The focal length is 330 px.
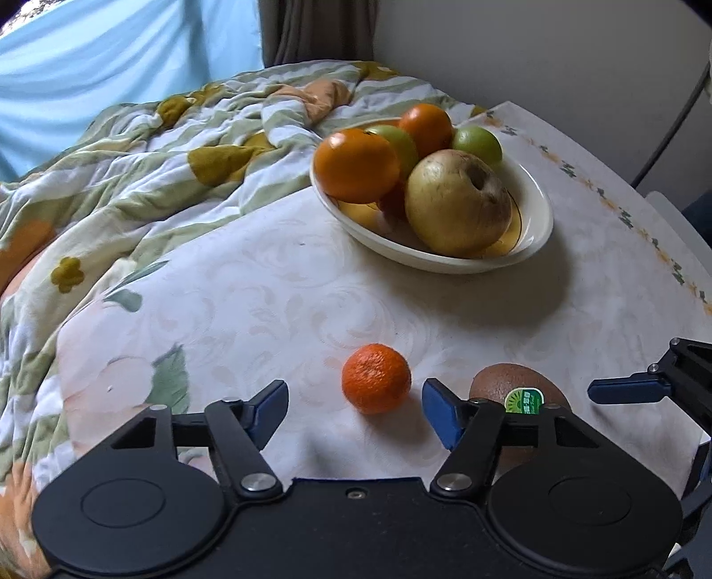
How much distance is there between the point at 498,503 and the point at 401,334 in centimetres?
15.0

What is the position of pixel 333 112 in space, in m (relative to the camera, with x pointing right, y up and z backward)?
(-0.056, 0.501, -0.732)

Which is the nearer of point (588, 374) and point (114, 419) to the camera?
point (114, 419)

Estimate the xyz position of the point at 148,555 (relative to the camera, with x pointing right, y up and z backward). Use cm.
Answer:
(-3.4, -4.0, -3.5)

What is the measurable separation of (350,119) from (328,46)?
730mm

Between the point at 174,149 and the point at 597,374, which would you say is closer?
the point at 597,374

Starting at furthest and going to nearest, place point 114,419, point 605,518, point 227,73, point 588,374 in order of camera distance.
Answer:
point 227,73 → point 588,374 → point 114,419 → point 605,518

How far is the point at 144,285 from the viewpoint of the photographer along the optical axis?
0.21 metres

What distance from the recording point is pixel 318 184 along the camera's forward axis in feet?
0.68

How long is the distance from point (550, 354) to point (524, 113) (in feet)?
1.34

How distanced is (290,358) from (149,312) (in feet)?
0.36

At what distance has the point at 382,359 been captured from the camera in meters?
0.16

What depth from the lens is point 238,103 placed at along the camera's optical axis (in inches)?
28.30

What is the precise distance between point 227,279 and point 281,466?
0.422ft

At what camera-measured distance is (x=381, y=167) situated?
0.635 ft

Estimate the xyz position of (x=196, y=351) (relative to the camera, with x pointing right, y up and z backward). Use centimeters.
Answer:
(-9.8, -2.5, -18.5)

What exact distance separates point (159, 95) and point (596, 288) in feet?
4.75

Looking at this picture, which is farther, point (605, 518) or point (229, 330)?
point (229, 330)

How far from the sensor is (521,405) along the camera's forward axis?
0.451ft

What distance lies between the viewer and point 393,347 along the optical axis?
0.638 ft

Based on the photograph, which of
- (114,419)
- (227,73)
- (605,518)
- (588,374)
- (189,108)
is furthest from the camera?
(227,73)

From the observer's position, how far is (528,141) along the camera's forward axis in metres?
0.36

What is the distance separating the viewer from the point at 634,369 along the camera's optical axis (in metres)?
0.19
